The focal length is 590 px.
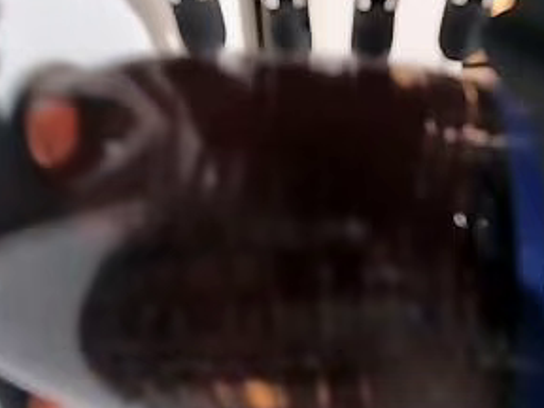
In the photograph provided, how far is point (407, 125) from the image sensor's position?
0.087 meters

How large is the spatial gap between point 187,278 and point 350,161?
0.029 metres

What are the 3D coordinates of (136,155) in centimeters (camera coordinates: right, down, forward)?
(-2.0, -0.7, 9.2)

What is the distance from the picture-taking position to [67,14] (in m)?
0.126

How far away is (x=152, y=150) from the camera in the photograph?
92 millimetres

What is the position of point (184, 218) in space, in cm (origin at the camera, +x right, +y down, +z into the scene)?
(-1.2, 0.2, 8.8)

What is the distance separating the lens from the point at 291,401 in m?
0.083

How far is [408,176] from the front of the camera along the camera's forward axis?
0.085 meters

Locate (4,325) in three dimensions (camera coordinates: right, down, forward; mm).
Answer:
(-37, 17, 90)

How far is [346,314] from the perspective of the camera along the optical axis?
8.2 centimetres

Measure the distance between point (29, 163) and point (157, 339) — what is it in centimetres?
3.6

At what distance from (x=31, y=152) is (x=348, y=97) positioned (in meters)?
0.050

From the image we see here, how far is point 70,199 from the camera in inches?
3.63

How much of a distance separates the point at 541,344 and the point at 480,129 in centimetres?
3.3

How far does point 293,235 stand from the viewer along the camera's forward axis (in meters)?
0.084

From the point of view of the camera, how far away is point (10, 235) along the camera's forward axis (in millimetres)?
93

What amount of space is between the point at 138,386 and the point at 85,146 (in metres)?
0.036

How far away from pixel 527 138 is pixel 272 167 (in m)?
0.038
